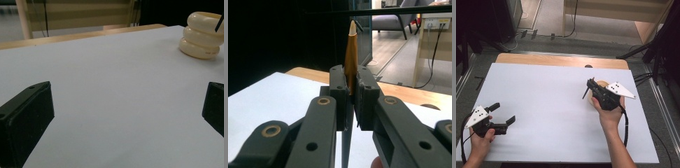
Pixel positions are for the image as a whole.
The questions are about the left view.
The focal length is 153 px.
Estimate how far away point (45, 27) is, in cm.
143.5
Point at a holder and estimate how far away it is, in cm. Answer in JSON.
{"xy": [204, 38], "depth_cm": 36.4}
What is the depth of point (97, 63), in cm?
32.1
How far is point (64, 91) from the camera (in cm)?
24.0
